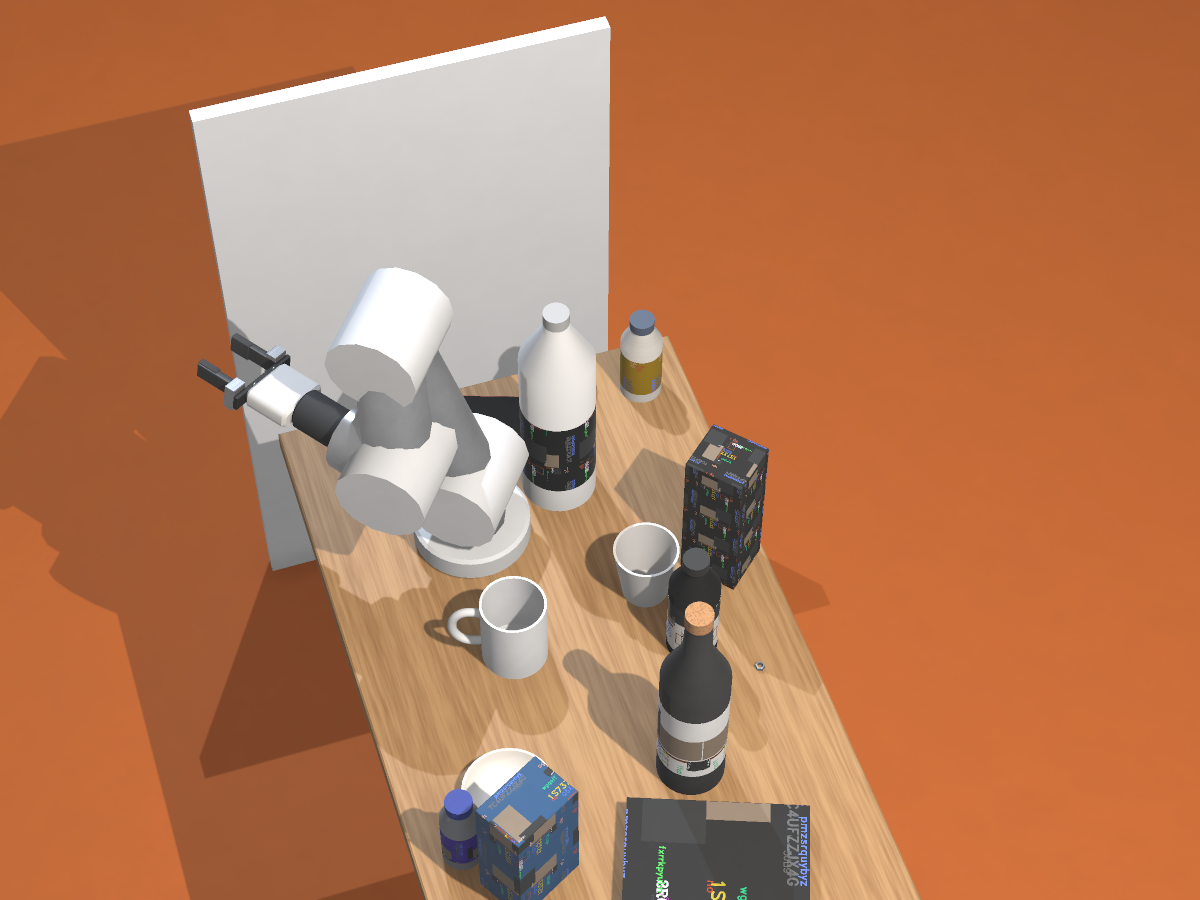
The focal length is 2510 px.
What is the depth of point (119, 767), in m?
3.517
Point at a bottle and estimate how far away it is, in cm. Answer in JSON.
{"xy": [641, 358], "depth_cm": 300.8}
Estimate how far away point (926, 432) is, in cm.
387.9
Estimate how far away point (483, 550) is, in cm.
290.0
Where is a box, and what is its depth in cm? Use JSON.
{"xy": [725, 502], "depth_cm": 278.7}
